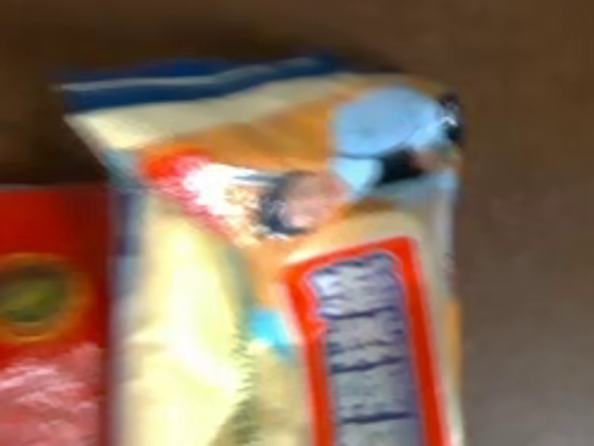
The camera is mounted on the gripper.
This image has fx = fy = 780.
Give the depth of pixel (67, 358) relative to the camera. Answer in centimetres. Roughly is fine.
About 22 centimetres.

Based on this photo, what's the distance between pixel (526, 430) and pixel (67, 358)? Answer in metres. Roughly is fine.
approx 0.17 metres

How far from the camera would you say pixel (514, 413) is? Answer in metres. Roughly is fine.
Its depth is about 0.28 metres.

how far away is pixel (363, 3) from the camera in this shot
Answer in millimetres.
The camera is 287 millimetres from pixel (363, 3).

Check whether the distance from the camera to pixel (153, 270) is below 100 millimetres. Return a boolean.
false

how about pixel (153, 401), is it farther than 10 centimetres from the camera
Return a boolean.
true

